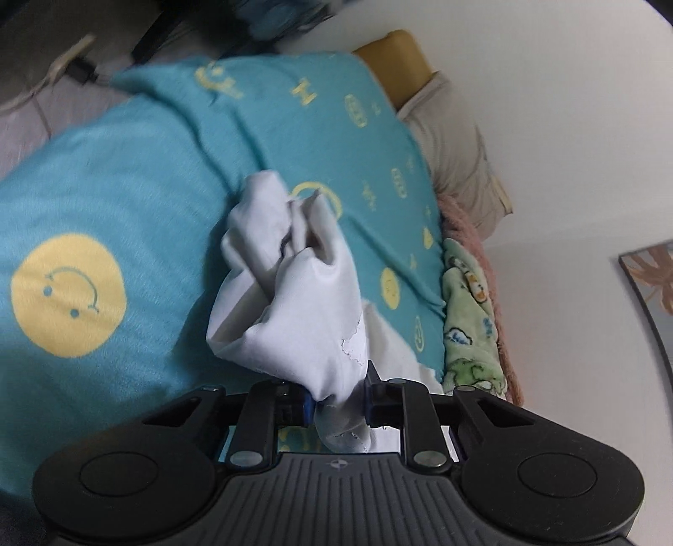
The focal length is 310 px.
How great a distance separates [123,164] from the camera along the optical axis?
0.517 feet

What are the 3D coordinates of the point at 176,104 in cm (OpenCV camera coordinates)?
(-13.3, -15.4, 19.5)

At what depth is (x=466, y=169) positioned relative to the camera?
988 mm

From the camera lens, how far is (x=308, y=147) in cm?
35.6

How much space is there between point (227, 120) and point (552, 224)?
1.519 m

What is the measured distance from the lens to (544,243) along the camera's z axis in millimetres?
1253

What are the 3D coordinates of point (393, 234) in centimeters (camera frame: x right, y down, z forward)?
(9.8, -10.7, 56.0)

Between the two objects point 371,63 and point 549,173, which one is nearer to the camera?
point 371,63

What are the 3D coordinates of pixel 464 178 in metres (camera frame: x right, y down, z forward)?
(0.447, -0.410, 1.009)

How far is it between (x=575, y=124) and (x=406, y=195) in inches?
38.21

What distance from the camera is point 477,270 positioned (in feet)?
2.728

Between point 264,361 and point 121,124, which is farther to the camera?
point 121,124

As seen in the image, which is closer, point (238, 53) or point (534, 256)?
point (238, 53)

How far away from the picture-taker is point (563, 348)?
88.8 centimetres

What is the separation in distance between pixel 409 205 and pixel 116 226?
656 millimetres

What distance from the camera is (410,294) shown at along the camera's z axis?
59.5cm

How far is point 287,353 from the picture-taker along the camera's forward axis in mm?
106

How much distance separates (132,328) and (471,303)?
2.578 ft

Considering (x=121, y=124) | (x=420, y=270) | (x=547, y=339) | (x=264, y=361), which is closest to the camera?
(x=264, y=361)

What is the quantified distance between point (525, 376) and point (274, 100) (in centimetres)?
106.1

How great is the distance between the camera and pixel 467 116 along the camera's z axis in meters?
0.898

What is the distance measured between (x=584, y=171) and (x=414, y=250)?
1.088m

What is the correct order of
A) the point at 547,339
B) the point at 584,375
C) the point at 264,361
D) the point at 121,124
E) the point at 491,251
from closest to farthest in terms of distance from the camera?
the point at 264,361 → the point at 121,124 → the point at 584,375 → the point at 547,339 → the point at 491,251
